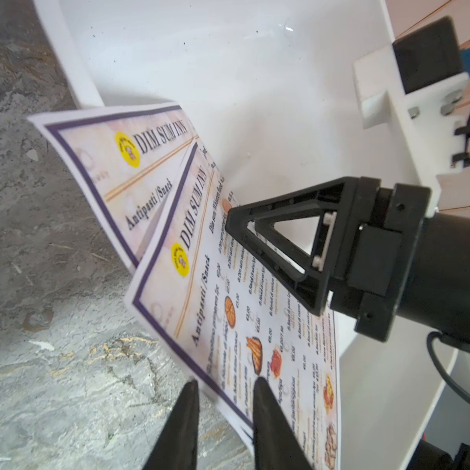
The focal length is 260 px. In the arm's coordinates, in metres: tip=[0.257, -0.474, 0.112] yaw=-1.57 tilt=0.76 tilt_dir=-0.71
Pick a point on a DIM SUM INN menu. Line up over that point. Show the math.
DIM SUM INN menu: at (231, 324)
Going straight down, the gripper lands at: (220, 384)
Gap right in the picture ≈ 0.016 m
Gap up in the picture ≈ 0.016 m
Picture right, in the arm's axes = (cos(yaw), sin(yaw)) = (cos(-1.57), sin(-1.57)) = (0.001, -1.000)
Picture up, in the arm's axes = (-sin(yaw), cos(yaw)) = (1.000, 0.001)
Move = gap right × picture right + gap up × picture up = 0.016 × (0.001, -1.000) + 0.016 × (1.000, 0.001) = (0.016, -0.016) m
Goal = tip + move = (0.257, -0.474) + (0.016, -0.016) = (0.273, -0.490) m
Length of the move = √(0.016² + (-0.016)²) = 0.023 m
Already lined up (within 0.02 m)? 0.023 ≥ 0.02, so no
